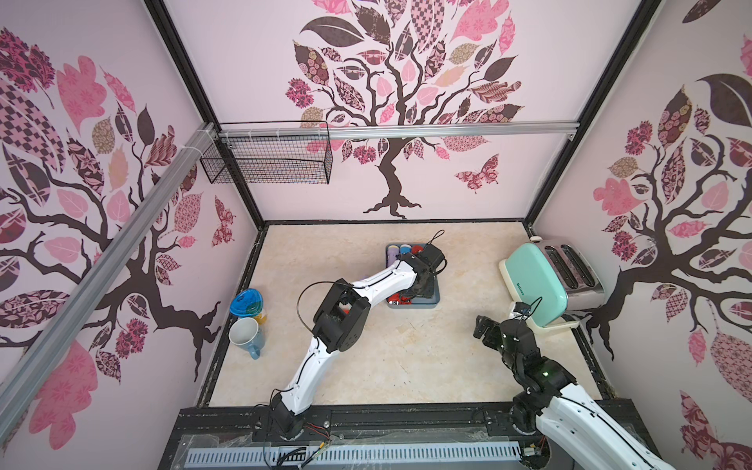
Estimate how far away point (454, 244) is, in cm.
116.3
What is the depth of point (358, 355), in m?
0.88
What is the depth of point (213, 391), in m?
0.81
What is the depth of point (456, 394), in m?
0.80
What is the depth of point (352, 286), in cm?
59.7
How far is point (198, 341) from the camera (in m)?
0.87
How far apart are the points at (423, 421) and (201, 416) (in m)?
0.61
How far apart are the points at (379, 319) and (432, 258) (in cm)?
30.6
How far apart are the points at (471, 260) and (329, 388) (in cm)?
68.2
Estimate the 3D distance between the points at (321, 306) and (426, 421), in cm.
45.6
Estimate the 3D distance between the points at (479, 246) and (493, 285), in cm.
18.4
